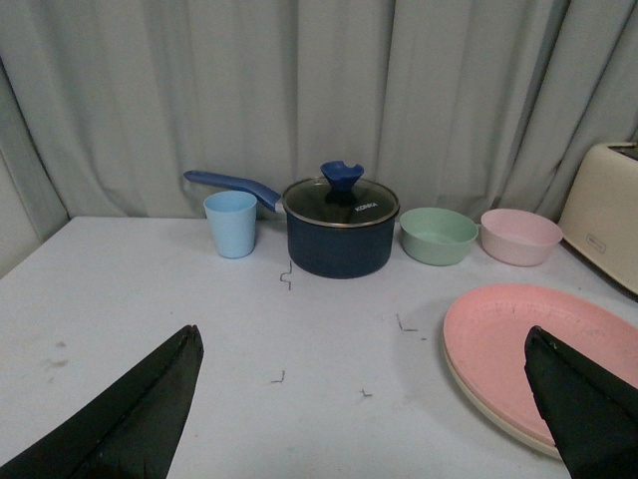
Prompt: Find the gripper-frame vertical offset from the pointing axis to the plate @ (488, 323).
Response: Go 24.3 centimeters down.

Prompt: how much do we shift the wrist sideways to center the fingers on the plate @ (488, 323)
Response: Roughly 19.1 centimeters to the right.

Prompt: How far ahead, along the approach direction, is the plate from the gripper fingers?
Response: Approximately 27.9 centimeters.

